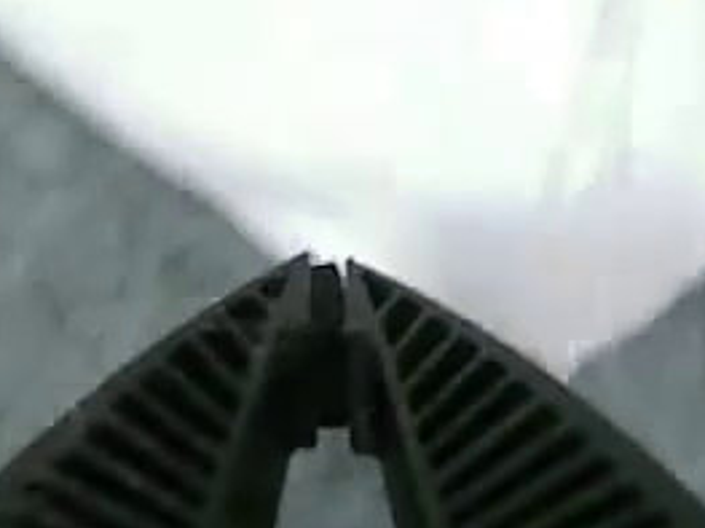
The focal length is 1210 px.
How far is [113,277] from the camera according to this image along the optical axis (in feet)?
0.615

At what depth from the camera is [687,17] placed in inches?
6.22

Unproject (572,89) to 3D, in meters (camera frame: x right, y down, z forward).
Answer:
(0.030, -0.024, 0.163)

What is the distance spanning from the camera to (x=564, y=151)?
0.538ft

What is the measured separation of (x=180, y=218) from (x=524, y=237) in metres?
0.052

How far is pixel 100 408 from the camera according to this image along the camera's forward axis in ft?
0.354

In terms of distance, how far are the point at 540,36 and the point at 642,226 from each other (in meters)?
0.030

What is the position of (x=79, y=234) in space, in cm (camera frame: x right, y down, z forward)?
(-4.0, -0.5, 18.4)

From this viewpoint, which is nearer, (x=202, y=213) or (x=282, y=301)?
(x=282, y=301)

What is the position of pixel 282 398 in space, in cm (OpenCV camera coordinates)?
(-0.6, 1.2, 11.7)

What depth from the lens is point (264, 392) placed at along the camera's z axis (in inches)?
4.38

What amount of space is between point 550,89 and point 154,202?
0.199ft

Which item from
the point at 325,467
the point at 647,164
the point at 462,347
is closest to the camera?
the point at 462,347

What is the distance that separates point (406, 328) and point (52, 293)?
0.081m

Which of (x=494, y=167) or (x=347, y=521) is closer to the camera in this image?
(x=494, y=167)

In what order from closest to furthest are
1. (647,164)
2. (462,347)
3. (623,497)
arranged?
1. (623,497)
2. (462,347)
3. (647,164)

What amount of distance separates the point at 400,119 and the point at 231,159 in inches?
0.98

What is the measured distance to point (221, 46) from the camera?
0.168 metres

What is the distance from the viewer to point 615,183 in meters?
0.164

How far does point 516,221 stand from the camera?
0.544ft

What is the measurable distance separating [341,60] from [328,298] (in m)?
0.049

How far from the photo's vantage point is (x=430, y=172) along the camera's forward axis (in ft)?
0.547
